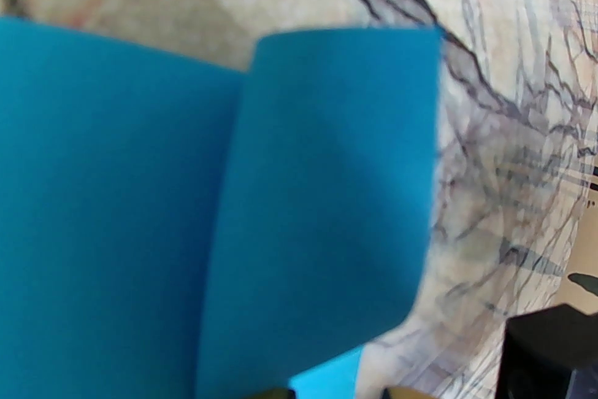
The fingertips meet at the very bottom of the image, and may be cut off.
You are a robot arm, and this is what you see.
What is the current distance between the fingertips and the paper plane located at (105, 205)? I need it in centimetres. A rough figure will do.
7 centimetres
